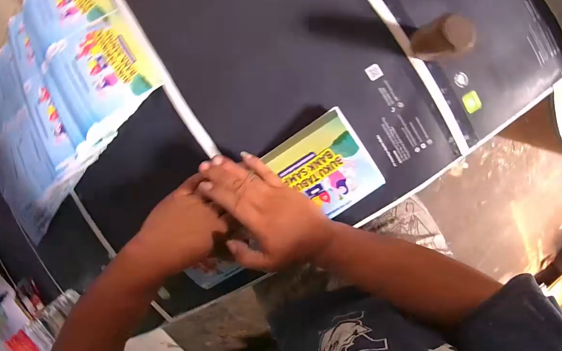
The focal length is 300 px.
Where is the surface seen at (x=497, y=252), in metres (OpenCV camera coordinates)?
(1.086, 0.403, 1.156)

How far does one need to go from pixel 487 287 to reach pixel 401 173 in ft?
0.60

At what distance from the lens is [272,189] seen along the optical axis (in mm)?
329

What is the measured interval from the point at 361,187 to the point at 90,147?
15.08 inches

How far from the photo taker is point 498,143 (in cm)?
101.7

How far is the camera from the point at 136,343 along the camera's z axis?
1.51m

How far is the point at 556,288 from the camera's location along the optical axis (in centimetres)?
95.8

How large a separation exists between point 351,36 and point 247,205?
239mm

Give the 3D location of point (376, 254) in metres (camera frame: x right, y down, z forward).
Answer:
(0.108, 0.090, 0.316)

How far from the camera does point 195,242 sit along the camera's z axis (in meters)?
0.31

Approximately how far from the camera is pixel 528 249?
113.3 cm

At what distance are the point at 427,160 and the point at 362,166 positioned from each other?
0.09 meters

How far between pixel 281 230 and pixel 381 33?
266mm

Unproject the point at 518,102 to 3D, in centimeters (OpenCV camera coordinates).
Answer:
(33.1, -10.1, 30.4)

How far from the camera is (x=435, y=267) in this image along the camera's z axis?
27.7cm

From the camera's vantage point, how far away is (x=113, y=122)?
1.212 feet

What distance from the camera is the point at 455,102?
1.058ft
